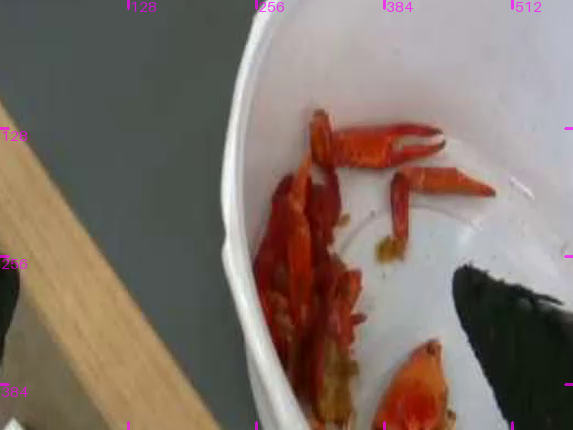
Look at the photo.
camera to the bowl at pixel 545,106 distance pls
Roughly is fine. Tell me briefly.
28cm from the camera.
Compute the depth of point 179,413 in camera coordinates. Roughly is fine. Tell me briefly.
Point 179,413 sits about 24cm away.
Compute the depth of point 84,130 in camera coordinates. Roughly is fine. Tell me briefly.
About 28cm.
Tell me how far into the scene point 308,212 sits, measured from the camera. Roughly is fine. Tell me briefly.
Estimated at 27cm.
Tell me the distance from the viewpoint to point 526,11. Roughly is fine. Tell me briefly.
Its depth is about 27cm.
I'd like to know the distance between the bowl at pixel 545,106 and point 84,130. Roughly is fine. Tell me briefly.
About 23cm apart.
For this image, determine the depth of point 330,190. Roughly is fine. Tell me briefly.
About 28cm.
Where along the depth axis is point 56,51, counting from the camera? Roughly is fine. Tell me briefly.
About 29cm.
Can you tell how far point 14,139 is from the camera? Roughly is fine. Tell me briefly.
Close to 27cm.
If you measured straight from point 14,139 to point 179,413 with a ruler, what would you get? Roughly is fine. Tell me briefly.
They're about 14cm apart.
